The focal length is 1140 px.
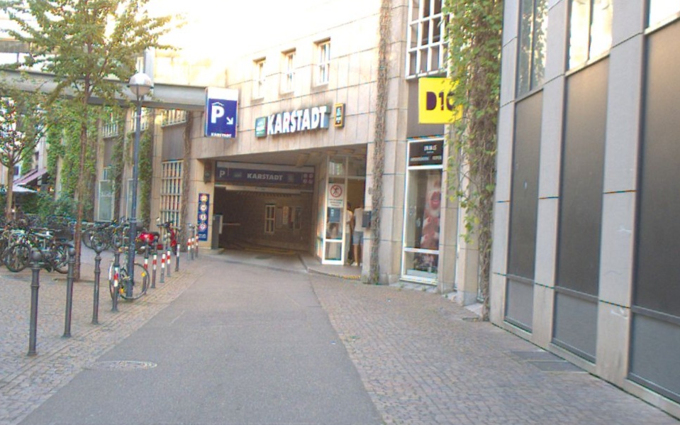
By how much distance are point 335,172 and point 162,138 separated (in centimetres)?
1425

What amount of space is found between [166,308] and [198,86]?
19178 mm

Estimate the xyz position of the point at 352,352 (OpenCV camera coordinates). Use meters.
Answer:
(0.14, 1.51, 13.07)

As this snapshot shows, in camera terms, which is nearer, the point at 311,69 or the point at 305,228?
the point at 311,69

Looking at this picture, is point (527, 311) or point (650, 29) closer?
point (650, 29)

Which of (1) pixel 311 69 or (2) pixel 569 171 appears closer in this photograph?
(2) pixel 569 171

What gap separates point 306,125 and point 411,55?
547cm

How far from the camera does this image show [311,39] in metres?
31.8

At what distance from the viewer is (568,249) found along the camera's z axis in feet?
43.8

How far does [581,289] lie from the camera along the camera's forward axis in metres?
12.5

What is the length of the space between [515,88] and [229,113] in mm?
20908

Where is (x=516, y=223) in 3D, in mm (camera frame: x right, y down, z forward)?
(2494, 150, 16295)

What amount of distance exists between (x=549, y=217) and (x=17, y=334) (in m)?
6.73

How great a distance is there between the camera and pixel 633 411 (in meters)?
9.27

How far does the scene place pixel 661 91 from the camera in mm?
9964

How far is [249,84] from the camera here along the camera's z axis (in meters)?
36.2

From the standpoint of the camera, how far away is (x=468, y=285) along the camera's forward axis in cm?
2100

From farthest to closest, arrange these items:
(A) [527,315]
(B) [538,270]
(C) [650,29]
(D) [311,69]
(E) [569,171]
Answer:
(D) [311,69]
(A) [527,315]
(B) [538,270]
(E) [569,171]
(C) [650,29]

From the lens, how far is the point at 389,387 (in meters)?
10.4

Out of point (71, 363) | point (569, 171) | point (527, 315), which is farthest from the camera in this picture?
point (527, 315)

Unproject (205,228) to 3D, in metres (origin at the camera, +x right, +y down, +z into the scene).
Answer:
(-4.85, 0.54, 41.01)

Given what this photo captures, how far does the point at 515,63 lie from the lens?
16537mm

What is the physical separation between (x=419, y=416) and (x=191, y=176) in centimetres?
3317
